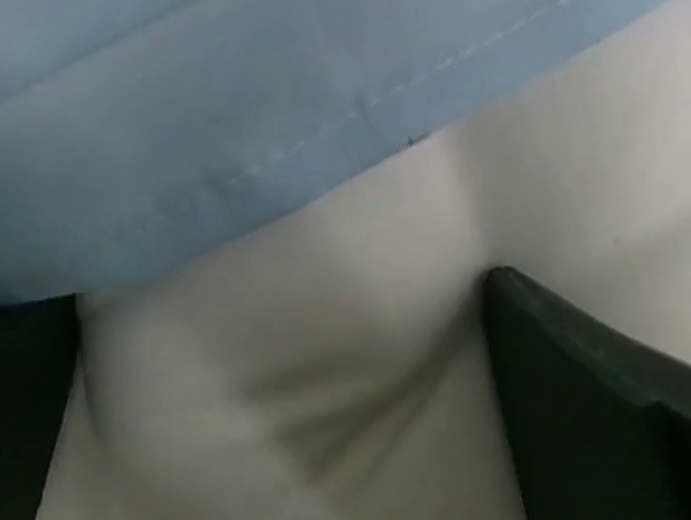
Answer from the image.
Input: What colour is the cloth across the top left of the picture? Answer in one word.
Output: Blue
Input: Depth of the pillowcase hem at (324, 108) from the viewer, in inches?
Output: 4.8
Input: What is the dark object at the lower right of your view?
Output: It is one of your gripper's fingers.
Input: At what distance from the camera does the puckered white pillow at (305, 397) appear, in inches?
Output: 5.3
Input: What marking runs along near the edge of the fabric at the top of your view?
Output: A line of stitching runs along near its edge.
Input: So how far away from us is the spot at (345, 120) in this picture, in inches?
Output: 4.8
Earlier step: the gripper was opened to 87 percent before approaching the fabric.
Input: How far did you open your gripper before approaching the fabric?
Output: 87 percent
